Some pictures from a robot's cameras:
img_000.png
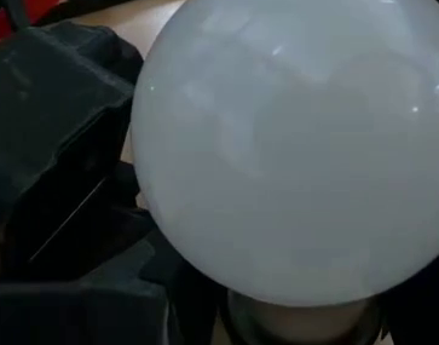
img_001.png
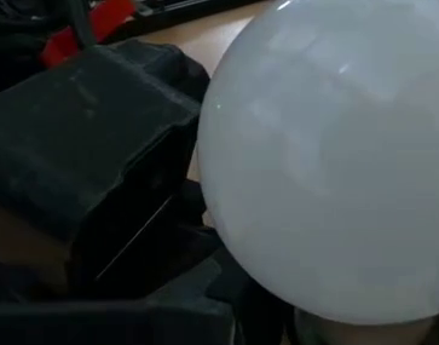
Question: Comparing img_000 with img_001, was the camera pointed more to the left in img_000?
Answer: No.

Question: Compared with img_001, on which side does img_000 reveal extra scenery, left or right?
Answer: Right.

